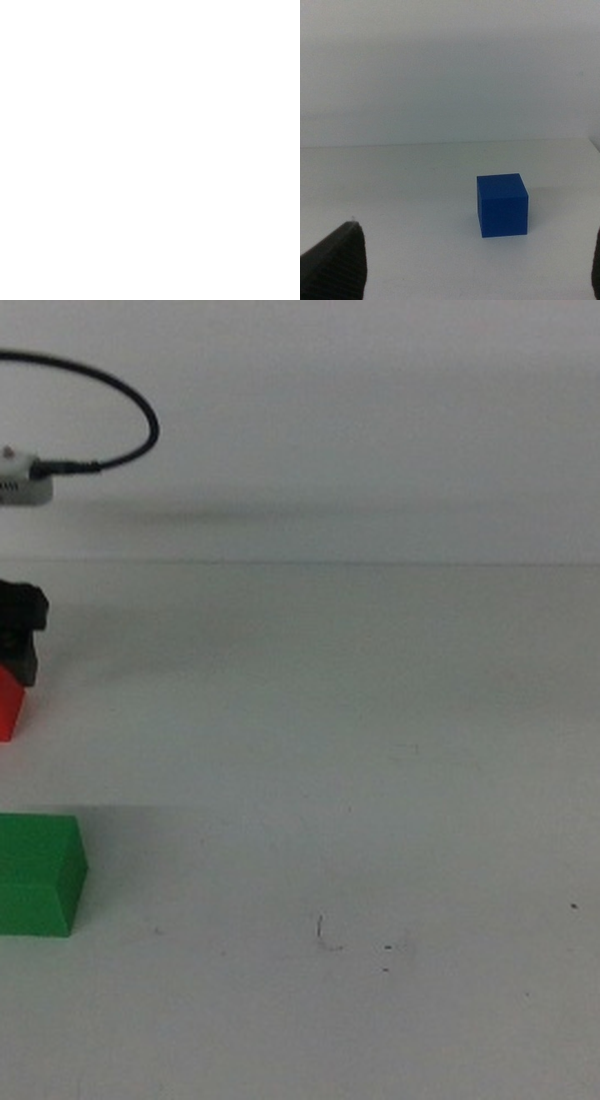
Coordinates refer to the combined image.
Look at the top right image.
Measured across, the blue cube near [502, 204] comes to 5.5 centimeters.
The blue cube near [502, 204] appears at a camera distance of 39.4 centimeters.
